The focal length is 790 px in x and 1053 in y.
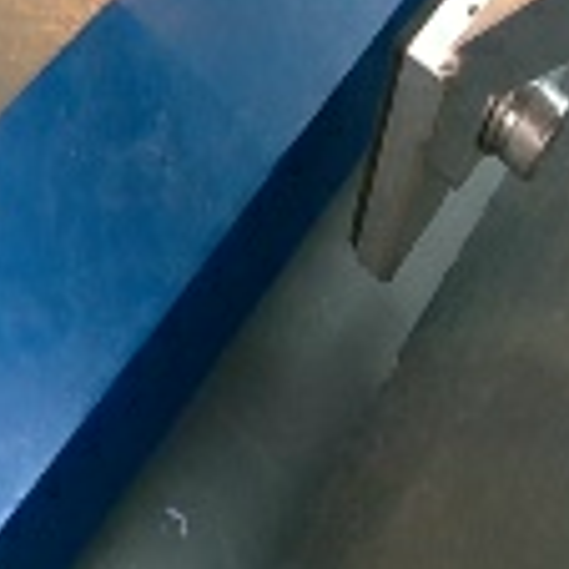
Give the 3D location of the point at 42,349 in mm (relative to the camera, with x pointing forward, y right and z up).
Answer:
(104, -33, -7)

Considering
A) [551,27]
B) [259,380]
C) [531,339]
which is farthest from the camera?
[259,380]

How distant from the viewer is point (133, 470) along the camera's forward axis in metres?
0.130

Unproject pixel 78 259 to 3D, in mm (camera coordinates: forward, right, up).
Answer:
(109, -29, 3)

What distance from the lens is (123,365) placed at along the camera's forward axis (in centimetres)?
10.4

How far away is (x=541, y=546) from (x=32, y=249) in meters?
0.072

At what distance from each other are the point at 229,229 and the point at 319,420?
0.041 meters

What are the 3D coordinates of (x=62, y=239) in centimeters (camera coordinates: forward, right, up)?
(11.0, -3.2, 0.5)

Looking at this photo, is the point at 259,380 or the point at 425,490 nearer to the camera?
the point at 425,490

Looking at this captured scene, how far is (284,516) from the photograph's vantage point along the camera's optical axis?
0.451ft

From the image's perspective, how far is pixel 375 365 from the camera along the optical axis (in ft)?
0.494

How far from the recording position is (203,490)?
137mm

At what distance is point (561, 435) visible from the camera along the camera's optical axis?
0.364 feet

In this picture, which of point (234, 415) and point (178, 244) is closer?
point (178, 244)

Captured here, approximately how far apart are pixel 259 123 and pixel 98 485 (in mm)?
49

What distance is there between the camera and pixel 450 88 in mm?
114

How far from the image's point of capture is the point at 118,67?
0.403 feet

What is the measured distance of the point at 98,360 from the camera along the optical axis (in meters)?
0.104

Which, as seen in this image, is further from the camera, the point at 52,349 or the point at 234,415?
the point at 234,415

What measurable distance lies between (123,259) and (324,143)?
43 mm

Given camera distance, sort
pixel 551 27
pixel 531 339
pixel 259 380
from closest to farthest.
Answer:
pixel 551 27, pixel 531 339, pixel 259 380

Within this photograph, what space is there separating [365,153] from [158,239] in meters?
0.066

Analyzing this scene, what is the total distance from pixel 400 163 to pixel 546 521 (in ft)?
0.151
